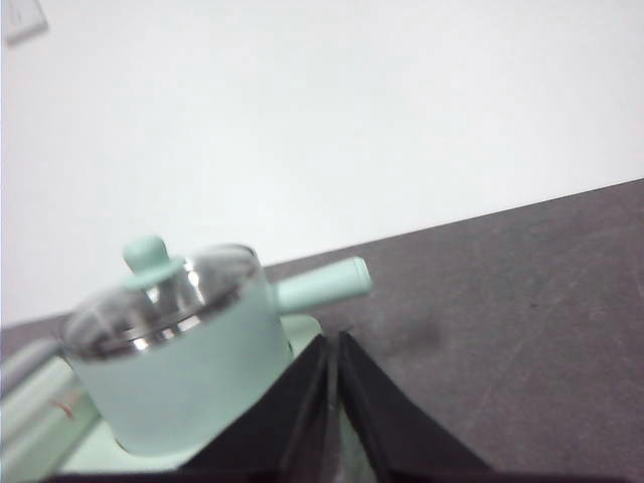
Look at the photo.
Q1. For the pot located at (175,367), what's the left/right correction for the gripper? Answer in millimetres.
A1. 103mm to the left or so.

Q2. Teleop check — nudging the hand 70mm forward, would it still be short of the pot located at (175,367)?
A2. yes

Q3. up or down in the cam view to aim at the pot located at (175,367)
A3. It's down.

